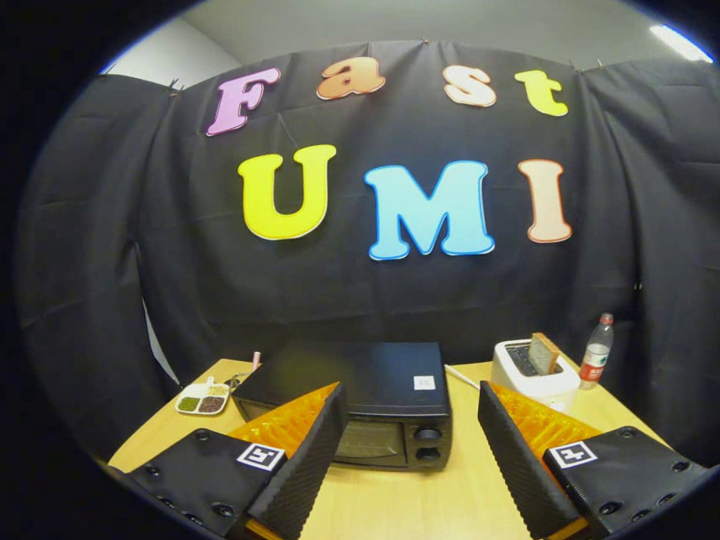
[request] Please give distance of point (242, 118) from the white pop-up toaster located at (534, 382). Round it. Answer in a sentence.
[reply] My estimate is 116 centimeters.
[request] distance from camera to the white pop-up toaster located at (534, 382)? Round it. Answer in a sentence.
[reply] The depth is 34 centimeters.
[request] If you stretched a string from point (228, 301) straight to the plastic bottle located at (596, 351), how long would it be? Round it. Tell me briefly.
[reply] ~103 centimeters
